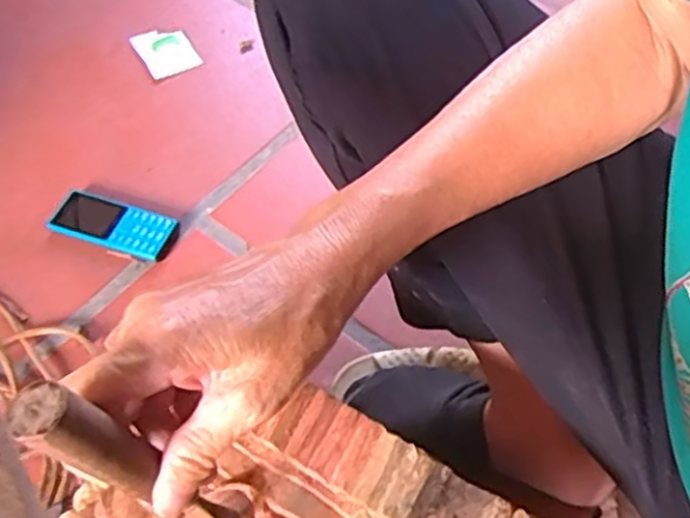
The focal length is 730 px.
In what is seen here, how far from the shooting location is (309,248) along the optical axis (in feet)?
1.01

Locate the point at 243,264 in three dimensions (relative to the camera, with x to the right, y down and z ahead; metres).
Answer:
(-0.043, 0.002, 0.311)

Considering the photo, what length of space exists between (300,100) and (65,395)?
22.1 centimetres

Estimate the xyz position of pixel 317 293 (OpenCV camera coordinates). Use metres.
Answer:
(-0.011, 0.014, 0.297)

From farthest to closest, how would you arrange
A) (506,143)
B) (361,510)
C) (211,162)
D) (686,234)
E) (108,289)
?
(211,162) → (108,289) → (361,510) → (506,143) → (686,234)

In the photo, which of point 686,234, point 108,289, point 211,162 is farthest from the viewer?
point 211,162

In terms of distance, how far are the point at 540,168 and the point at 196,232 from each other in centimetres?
47.2

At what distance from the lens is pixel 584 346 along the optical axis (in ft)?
1.28

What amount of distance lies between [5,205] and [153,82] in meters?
0.22

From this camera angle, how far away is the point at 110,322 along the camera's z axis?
69.7 centimetres

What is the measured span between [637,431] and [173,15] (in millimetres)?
768

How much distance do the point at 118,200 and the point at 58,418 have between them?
0.55 meters

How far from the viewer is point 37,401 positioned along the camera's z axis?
0.25 meters

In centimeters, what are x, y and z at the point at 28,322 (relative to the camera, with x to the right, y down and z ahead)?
(-29.6, 5.9, 69.8)

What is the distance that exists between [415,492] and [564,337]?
0.376ft

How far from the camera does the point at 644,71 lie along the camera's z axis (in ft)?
1.11

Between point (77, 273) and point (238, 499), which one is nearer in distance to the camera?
point (238, 499)

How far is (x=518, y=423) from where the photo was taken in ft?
1.75

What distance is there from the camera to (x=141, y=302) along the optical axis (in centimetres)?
29.2

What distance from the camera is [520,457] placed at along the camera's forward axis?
547mm

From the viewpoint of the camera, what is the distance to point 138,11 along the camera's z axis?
0.94m

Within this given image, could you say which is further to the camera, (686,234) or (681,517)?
(681,517)

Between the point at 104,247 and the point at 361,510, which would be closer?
the point at 361,510
